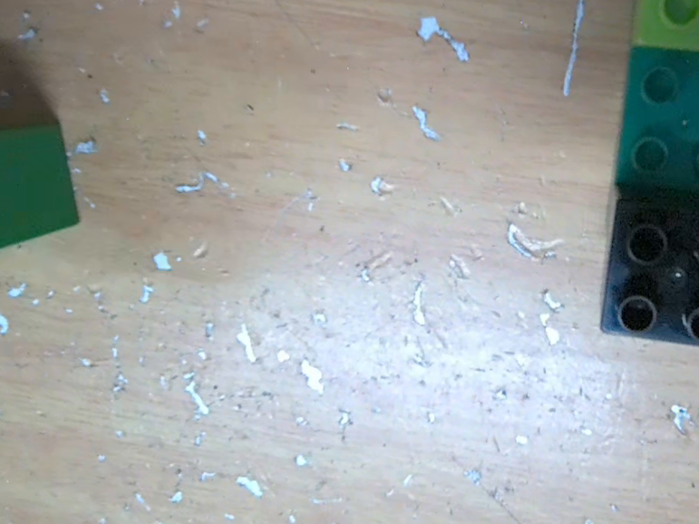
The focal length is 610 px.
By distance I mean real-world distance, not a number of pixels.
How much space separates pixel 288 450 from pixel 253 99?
11.2cm

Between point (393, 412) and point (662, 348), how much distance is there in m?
0.089

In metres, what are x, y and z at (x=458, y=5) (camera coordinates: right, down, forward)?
(0.030, -0.066, 0.164)

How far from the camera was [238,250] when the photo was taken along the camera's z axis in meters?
0.211

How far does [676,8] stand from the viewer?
111 millimetres

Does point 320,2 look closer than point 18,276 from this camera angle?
Yes

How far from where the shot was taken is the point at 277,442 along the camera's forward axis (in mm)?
228

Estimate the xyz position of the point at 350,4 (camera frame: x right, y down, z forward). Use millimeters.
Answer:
(1, -68, 175)

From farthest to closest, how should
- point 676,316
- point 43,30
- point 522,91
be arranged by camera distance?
1. point 43,30
2. point 522,91
3. point 676,316

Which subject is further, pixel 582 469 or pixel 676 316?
pixel 582 469

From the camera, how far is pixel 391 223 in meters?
0.189

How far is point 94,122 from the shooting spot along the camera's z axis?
8.56 inches

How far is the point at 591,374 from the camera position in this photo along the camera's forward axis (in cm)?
17.9

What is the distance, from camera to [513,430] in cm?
19.3

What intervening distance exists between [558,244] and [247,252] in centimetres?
10.0

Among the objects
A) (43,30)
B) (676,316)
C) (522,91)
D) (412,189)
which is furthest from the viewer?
(43,30)

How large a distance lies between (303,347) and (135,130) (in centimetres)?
8.3

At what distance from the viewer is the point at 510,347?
0.186 m

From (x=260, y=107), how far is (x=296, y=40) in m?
0.022

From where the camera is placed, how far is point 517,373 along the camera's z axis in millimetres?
188

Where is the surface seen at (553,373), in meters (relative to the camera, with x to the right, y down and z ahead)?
(0.064, 0.033, 0.183)

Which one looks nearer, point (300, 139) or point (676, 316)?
point (676, 316)

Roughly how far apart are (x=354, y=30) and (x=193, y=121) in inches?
2.33
